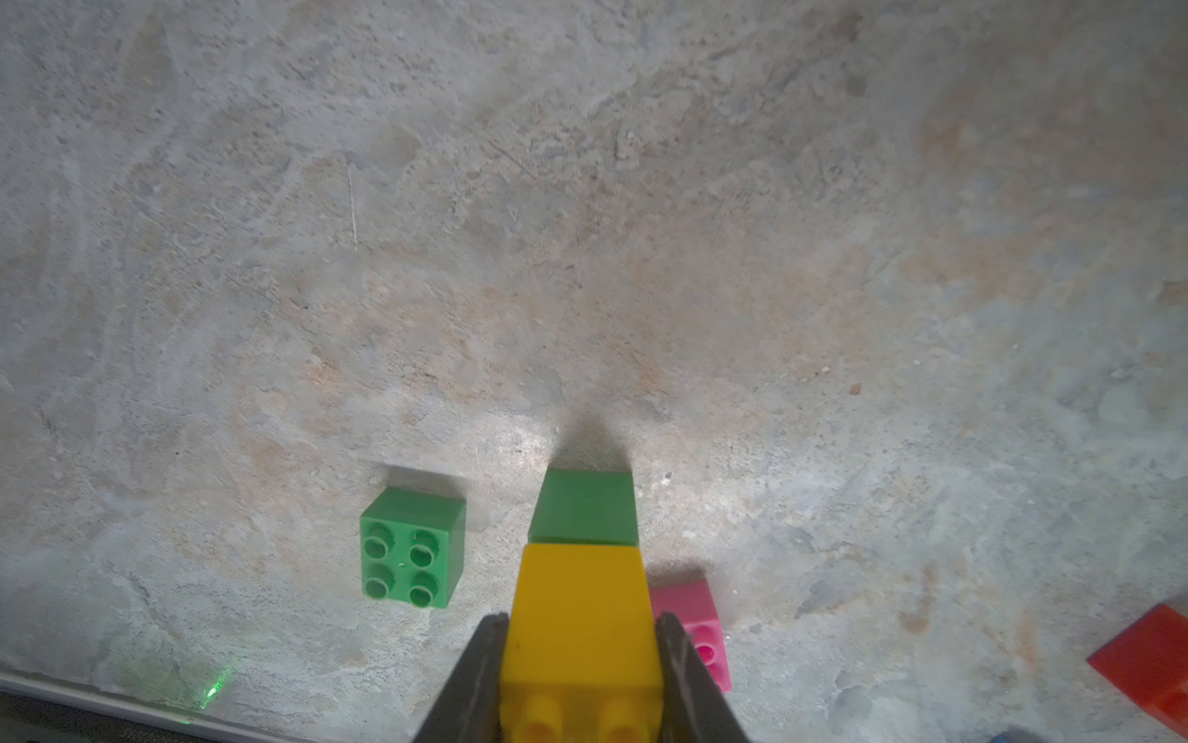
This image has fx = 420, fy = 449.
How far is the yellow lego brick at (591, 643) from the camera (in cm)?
7.8
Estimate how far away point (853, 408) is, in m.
0.14
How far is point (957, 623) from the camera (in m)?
0.16
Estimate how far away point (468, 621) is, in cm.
18.2
